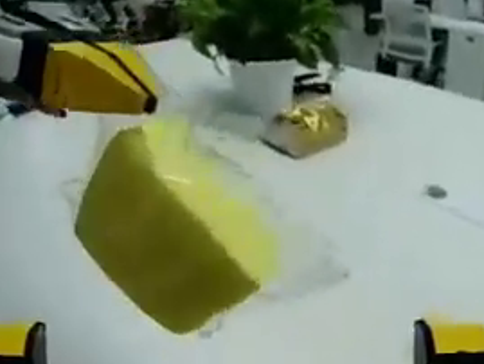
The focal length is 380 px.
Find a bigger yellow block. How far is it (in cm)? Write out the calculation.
Position in the image: (180, 242)
Edges: (105, 152), (236, 303)
Apparent size = √((236 − 105)² + (303 − 152)²) = 200 px
True size ≈ 8.2 cm
Distance = focal length × true size ÷ apparent size = 380 × 8.2 ÷ 200 = 15.6 cm
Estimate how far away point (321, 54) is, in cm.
79.7
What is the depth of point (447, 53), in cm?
267.7
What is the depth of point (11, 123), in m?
0.948
